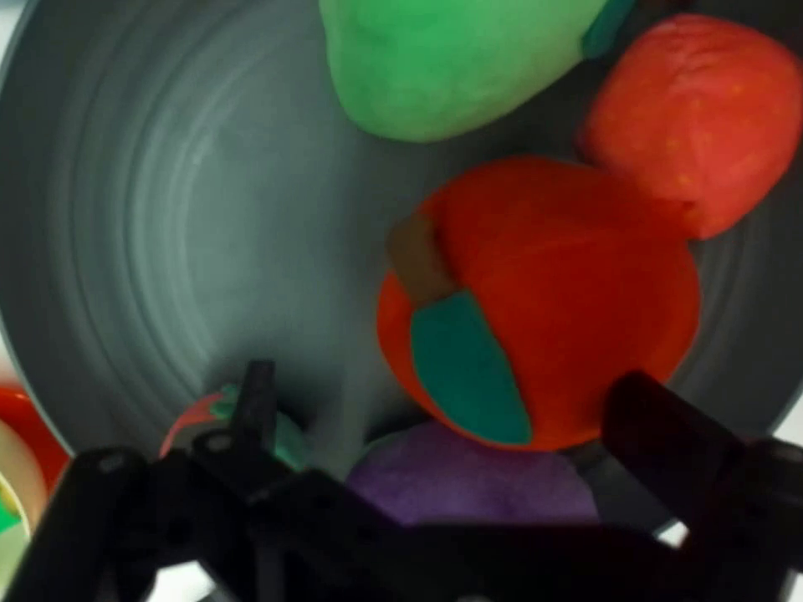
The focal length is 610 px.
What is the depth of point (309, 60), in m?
0.188
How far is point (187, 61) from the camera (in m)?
0.188
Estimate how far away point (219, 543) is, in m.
0.118
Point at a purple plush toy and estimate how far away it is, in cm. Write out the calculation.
Location: (477, 485)
Edges: (350, 473), (576, 472)
Span in the image = √((576 − 350)² + (473 − 472)²) = 226 px
Real span ≈ 7.2 cm
Distance from the camera = focal length × real span ÷ span in the image = 610 × 7.2 ÷ 226 = 19.4 cm
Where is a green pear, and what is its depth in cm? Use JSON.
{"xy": [442, 58], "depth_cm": 13.3}
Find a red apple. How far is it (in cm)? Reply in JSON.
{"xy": [577, 267], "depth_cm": 13.5}
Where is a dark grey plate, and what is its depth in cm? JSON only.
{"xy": [250, 235], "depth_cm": 21.0}
